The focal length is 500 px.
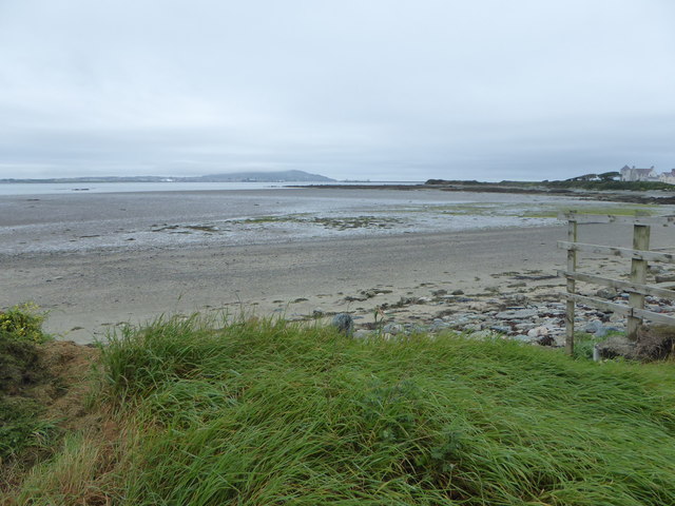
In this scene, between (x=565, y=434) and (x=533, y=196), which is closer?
(x=565, y=434)

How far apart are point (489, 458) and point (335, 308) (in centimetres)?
775

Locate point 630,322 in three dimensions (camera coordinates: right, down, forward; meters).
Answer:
(3.92, 0.92, 6.67)

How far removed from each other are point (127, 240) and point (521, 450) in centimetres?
2268

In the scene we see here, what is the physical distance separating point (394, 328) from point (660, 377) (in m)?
4.03

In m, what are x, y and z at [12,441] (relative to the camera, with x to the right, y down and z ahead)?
(-2.11, 1.22, 3.23)

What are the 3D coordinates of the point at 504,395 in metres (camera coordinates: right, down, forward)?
(1.31, 1.12, 3.92)

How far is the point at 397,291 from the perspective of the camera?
40.5 ft

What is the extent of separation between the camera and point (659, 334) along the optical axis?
6.46 meters

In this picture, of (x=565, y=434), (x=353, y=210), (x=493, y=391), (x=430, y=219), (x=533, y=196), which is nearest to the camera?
(x=565, y=434)

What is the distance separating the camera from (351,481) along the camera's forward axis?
2.79 metres

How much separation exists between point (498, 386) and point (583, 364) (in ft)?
5.31

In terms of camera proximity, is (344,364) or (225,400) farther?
(344,364)

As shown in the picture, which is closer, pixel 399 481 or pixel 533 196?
pixel 399 481

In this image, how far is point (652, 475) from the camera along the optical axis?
9.44ft

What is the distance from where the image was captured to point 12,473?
9.88ft

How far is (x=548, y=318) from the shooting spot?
30.9ft

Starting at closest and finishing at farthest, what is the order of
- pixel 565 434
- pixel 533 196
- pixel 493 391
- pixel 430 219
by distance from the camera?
pixel 565 434
pixel 493 391
pixel 430 219
pixel 533 196

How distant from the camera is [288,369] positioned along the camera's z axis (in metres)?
3.92

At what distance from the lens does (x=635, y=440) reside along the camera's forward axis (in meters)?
3.34

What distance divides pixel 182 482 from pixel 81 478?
631 mm

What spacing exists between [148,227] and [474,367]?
27.9 metres

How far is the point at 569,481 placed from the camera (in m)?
2.80
